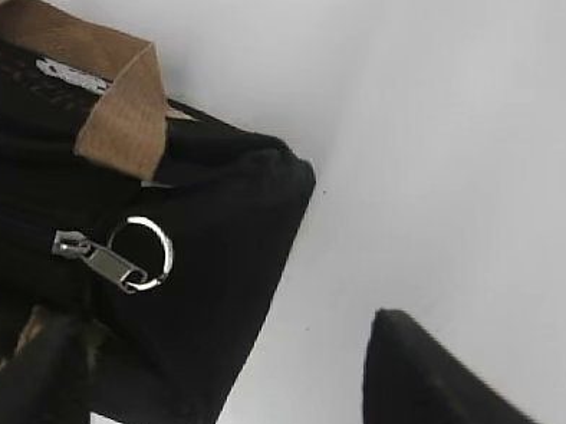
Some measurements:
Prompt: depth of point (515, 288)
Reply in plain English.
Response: Point (515, 288) appears at a camera distance of 41 centimeters.

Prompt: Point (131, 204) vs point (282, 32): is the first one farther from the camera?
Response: No.

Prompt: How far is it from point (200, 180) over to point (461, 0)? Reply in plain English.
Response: The distance separating point (200, 180) and point (461, 0) is roughly 24 centimeters.

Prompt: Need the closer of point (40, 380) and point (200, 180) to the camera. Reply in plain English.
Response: Of point (40, 380) and point (200, 180), the one in front from the camera's view is point (40, 380).

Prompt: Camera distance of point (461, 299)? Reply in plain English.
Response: Point (461, 299) lies at roughly 41 centimeters from the camera.

